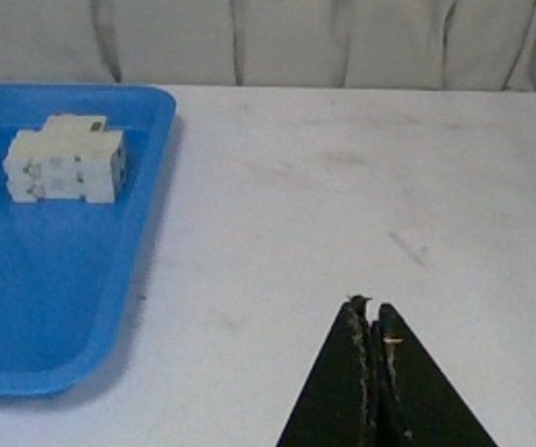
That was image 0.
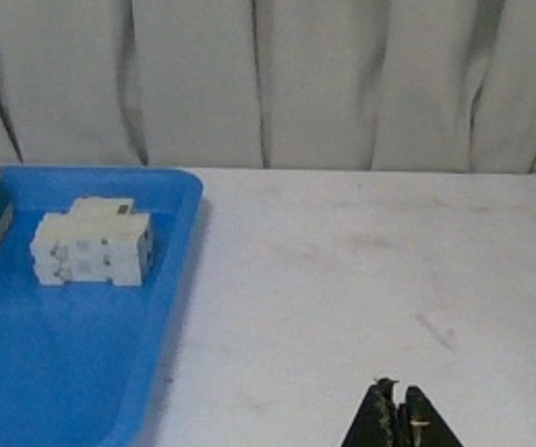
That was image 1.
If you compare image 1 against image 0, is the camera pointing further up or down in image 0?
Down
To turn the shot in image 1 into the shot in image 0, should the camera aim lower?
Yes
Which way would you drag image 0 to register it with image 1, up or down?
Down
